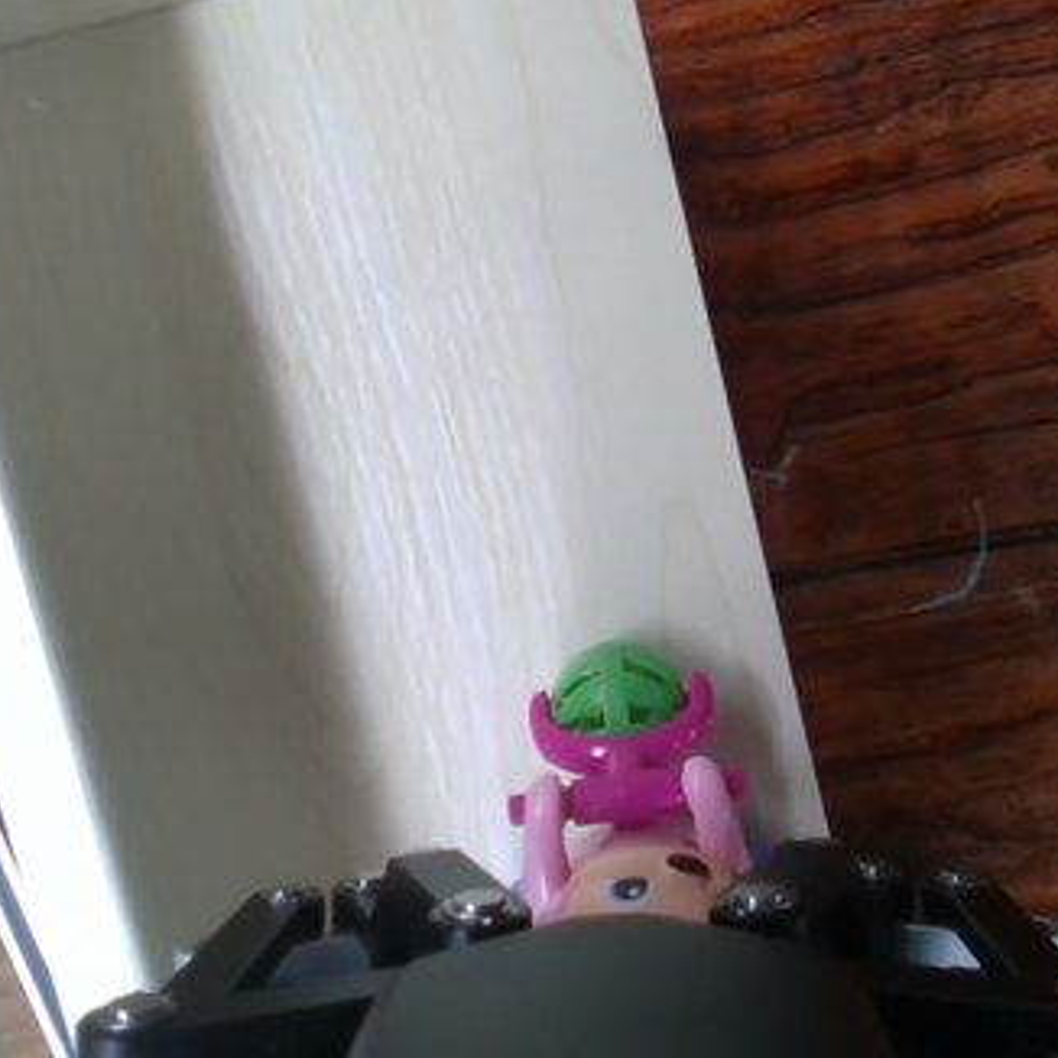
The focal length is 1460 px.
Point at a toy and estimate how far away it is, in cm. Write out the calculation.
Location: (621, 731)
Edges: (533, 784), (744, 780)
Size in pixels = √((744 - 533)² + (784 - 780)²) = 211 px
True size ≈ 3.8 cm
Depth = focal length × true size / size in pixels = 1460 × 3.8 / 211 = 26.3 cm
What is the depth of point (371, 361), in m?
0.30
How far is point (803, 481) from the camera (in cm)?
56.7
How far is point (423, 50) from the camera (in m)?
0.29
